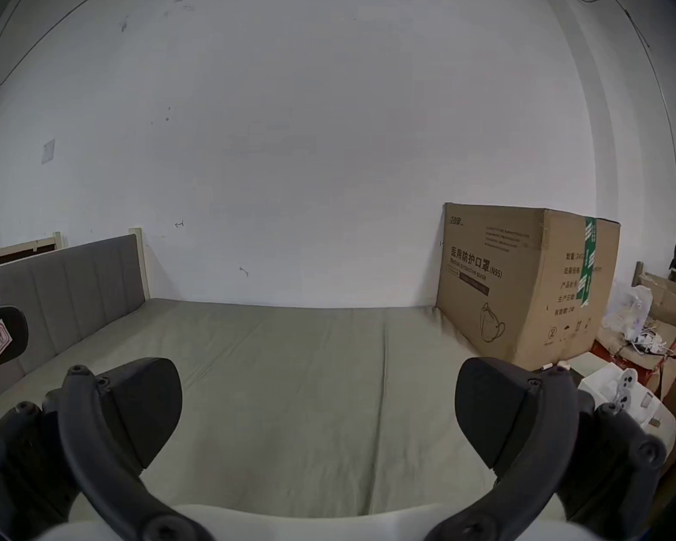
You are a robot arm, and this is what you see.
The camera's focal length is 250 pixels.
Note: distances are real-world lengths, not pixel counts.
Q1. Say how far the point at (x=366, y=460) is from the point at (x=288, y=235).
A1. 34.9 in

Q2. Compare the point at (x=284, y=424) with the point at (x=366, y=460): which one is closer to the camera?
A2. The point at (x=366, y=460)

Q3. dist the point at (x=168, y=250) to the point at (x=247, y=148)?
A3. 25.4 in

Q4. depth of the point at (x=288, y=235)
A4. 41.2 in

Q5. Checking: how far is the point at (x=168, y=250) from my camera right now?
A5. 40.6 in

